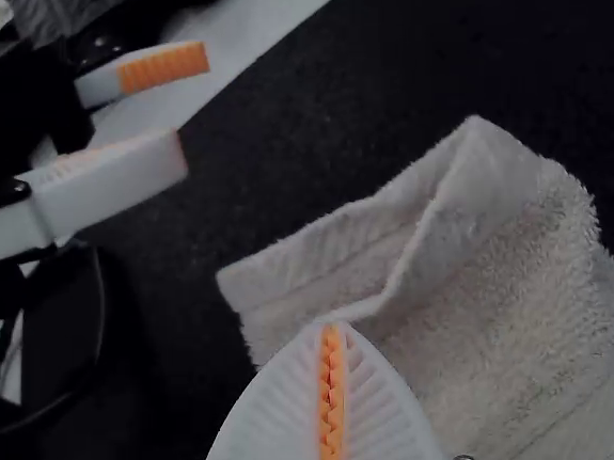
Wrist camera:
Q1. Is it the spot at (x=324, y=168) or the spot at (x=151, y=203) that's closer to the camera?
A1. The spot at (x=324, y=168)

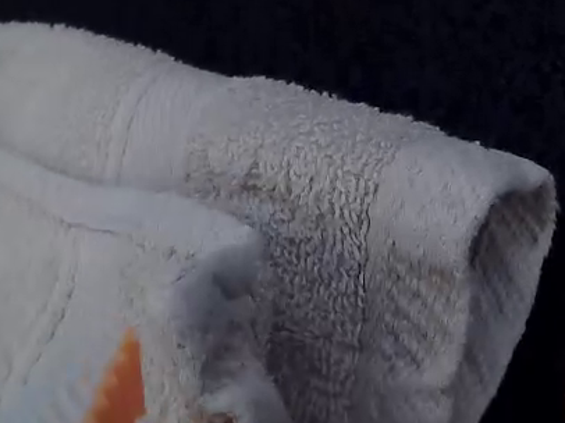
Q2. Is it the spot at (x=555, y=13) or the spot at (x=194, y=24) that's closer to the camera?
A2. The spot at (x=555, y=13)

